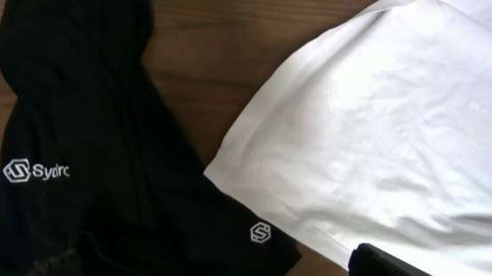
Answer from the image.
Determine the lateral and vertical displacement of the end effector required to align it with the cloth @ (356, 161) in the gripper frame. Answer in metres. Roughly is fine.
It's 0.13 metres to the right and 0.05 metres down.
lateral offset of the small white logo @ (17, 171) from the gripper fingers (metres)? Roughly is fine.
Close to 0.18 metres to the left.
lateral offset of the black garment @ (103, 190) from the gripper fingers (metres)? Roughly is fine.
Close to 0.10 metres to the left.
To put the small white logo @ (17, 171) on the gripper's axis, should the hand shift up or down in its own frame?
Shift down.
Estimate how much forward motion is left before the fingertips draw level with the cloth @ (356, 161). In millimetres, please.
Approx. 167 millimetres.
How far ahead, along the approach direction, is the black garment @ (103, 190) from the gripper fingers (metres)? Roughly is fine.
About 0.14 metres.
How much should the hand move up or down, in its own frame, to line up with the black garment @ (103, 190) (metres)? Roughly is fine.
Shift 0.06 metres down.
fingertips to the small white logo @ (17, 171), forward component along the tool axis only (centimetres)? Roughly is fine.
15 centimetres ahead.
